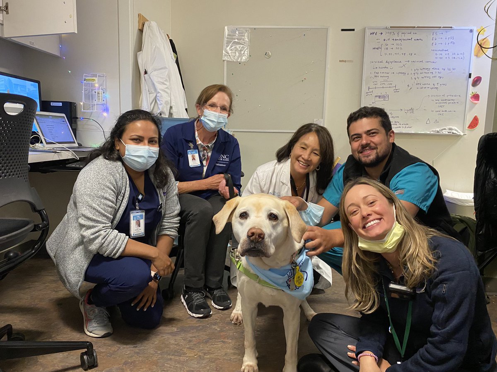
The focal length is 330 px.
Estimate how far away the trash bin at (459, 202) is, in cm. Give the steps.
Edge pixels: (443, 196), (473, 196)
Actual size ≈ 30.6 cm
Size in pixels = 473 - 443 = 30 px
Distance from the camera = focal length · actual size / size in pixels = 330 · 30.6 / 30 = 336.6 cm
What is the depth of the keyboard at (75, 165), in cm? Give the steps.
Edge pixels: (65, 166), (86, 164)
Actual size ≈ 15.5 cm
Size in pixels = √((86 - 65)² + (166 - 164)²) = 21 px
Distance from the camera = focal length · actual size / size in pixels = 330 · 15.5 / 21 = 243.6 cm
